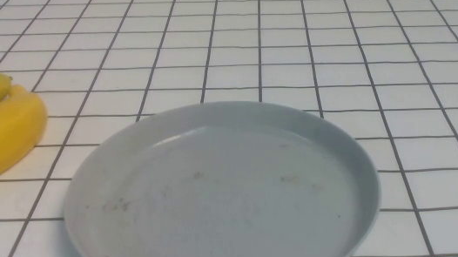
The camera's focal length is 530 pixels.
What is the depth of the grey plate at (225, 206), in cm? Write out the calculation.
Actual size ≈ 18.7 cm
Edges: (64, 207), (378, 207)
Apparent size = 378 - 64 = 314 px
Distance = focal length * actual size / apparent size = 530 * 18.7 / 314 = 31.6 cm
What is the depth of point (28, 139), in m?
0.38
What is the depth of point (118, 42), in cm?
52.7
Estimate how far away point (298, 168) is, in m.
0.37
